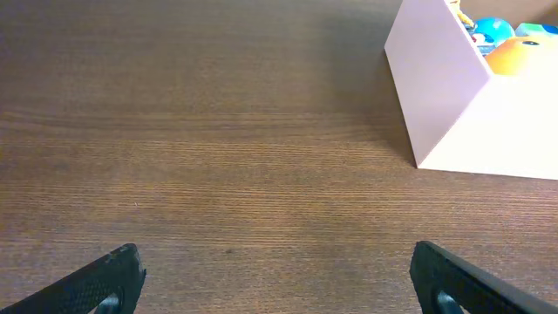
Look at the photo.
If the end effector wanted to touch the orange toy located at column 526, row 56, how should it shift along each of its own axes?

Right 17 cm, up 5 cm, forward 14 cm.

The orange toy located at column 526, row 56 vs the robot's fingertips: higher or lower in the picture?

Higher.

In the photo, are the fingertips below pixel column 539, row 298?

No.

